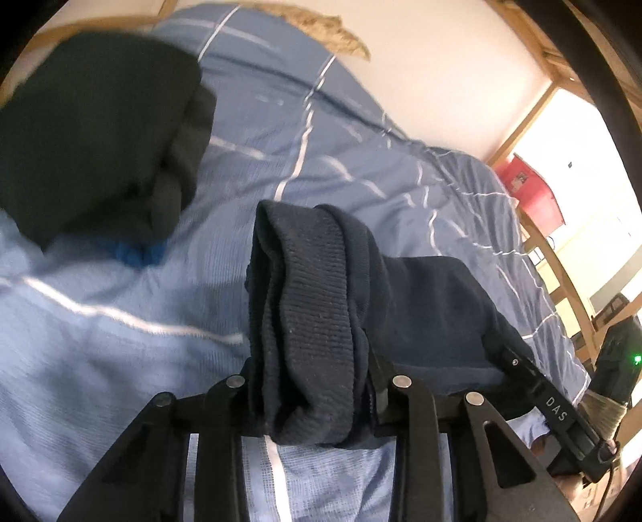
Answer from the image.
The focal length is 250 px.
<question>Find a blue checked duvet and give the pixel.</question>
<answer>(360, 153)</answer>
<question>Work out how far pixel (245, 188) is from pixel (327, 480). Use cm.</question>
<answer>Roughly 29.2 centimetres</answer>
